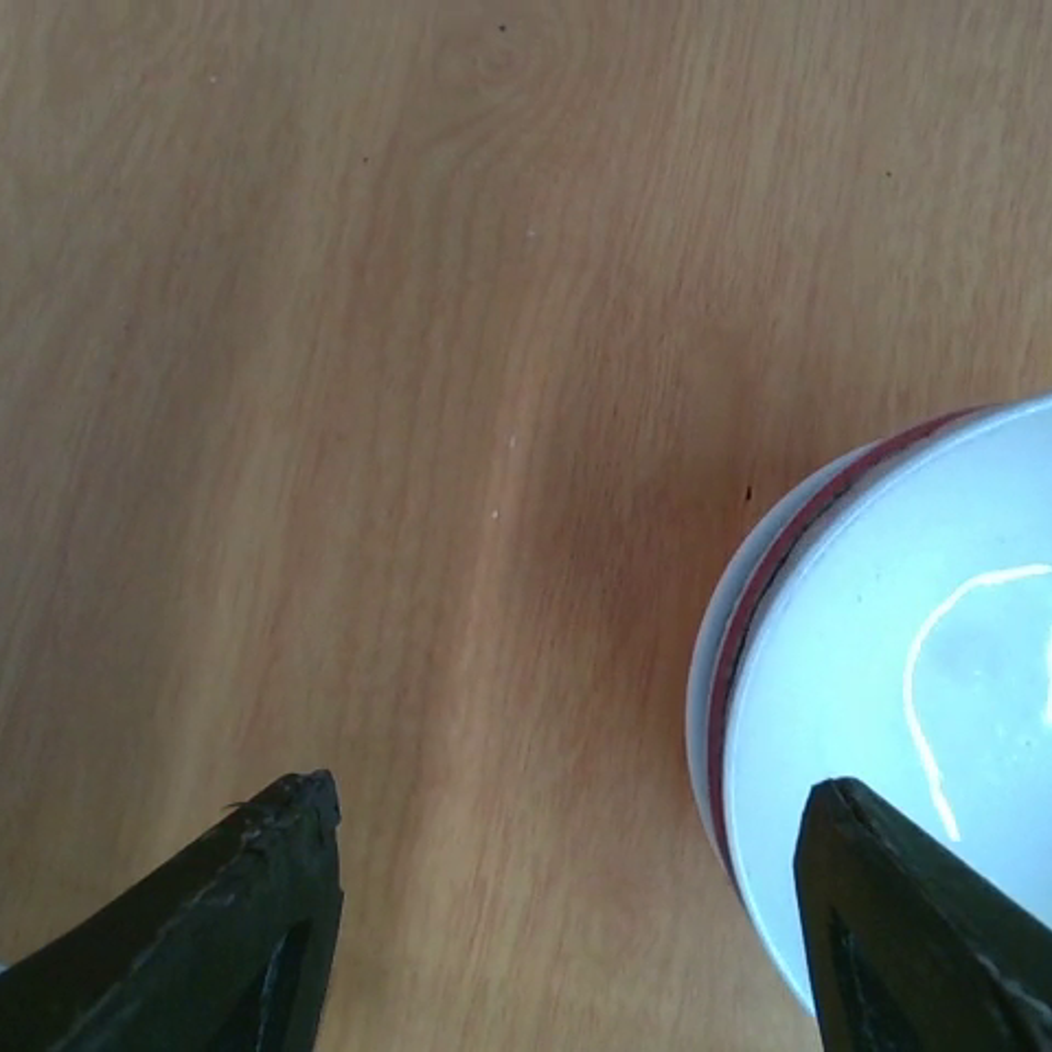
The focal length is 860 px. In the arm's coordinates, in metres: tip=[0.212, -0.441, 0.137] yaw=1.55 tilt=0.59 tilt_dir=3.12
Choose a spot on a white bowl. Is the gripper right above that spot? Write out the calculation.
White bowl: pixel (1000, 619)
Going straight down, the gripper lands at: (571, 717)
Offset right in the picture ≈ 0.083 m
Offset up in the picture ≈ 0.024 m
Picture right, in the arm's axes = (cos(yaw), sin(yaw)) = (cos(1.55), sin(1.55)) = (0.021, 1.000)
Picture up, in the arm's axes = (-sin(yaw), cos(yaw)) = (-1.000, 0.021)
Move = offset right · picture right + offset up · picture up = 0.083 · (0.021, 1.000) + 0.024 · (-1.000, 0.021) = (-0.022, 0.084) m
Target = tip + move = (0.212, -0.441) + (-0.022, 0.084) = (0.190, -0.357) m
Length of the move = √((-0.022)² + 0.084²) = 0.087 m
Lined up (within 0.02 m)? 0.087 ≥ 0.02, so no
